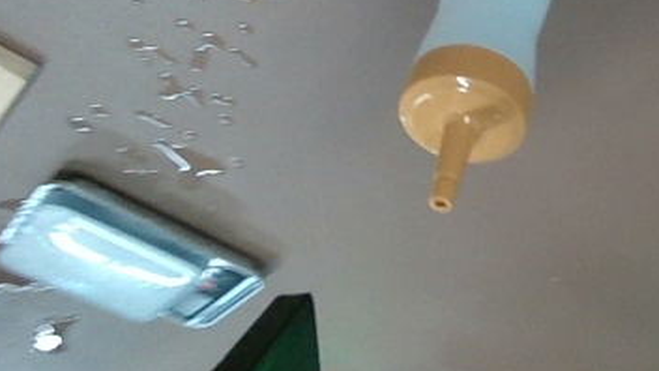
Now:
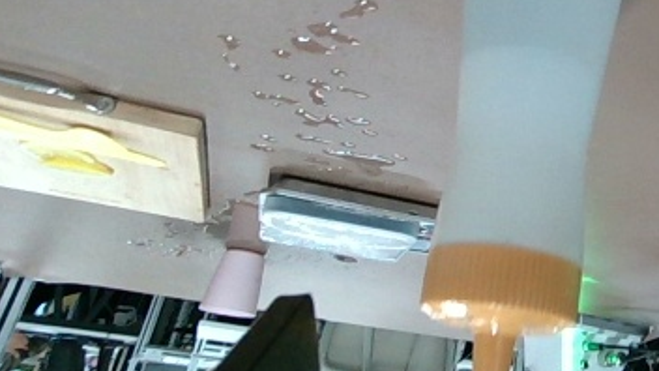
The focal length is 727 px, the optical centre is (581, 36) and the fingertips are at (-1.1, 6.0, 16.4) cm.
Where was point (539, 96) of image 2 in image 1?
out of view
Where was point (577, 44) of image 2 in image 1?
out of view
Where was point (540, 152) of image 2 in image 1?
[519, 11]
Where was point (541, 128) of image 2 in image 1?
out of view
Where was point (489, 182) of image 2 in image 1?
[483, 16]
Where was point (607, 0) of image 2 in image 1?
out of view
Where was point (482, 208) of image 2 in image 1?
[468, 30]
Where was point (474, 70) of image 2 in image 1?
out of view
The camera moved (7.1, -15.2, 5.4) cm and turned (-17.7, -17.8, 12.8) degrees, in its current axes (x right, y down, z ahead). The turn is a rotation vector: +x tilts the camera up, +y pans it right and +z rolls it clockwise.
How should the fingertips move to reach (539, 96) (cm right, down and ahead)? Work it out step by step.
In image 1: out of view, so can't triangulate
Depth by eye ~ 25.8 cm
Right of the camera = (x - centre x) * depth / focal length = (539 - 581) * 25.8 / 727 = -1.5 cm
Down from the camera = (y - centre y) * depth / focal length = (96 - 36) * 25.8 / 727 = 2.1 cm
From the fingertips = (right, down, depth) - fingertips = (-1.5, 2.1, 25.8) - (-1.1, 6.0, 16.4) = (-0.4, -3.9, 9.4) cm
If I closed now, would that point be between the fingertips? no
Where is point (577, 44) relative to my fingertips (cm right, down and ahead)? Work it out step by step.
In image 1: out of view, so can't triangulate
Depth by eye ~ 27.0 cm
Right of the camera = (x - centre x) * depth / focal length = (577 - 581) * 27.0 / 727 = -0.1 cm
Down from the camera = (y - centre y) * depth / focal length = (44 - 36) * 27.0 / 727 = 0.3 cm
From the fingertips = (right, down, depth) - fingertips = (-0.1, 0.3, 27.0) - (-1.1, 6.0, 16.4) = (1.0, -5.7, 10.6) cm
If I closed now, would that point be between the fingertips? no
